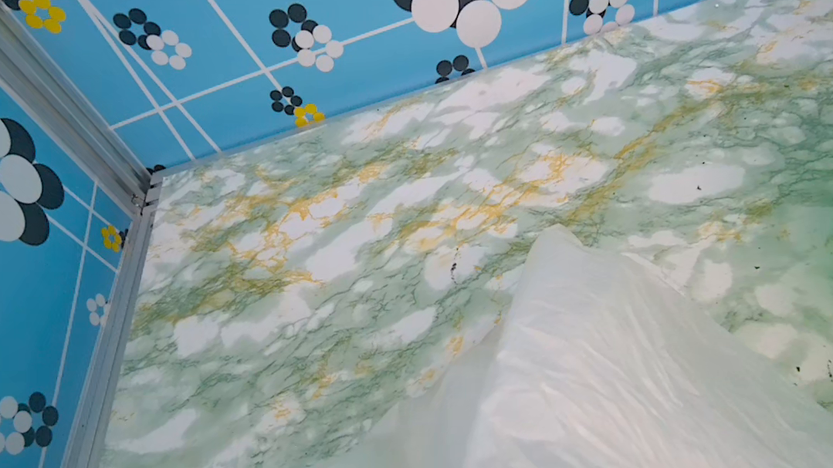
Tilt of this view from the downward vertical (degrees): 42°
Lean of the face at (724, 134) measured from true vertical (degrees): 90°
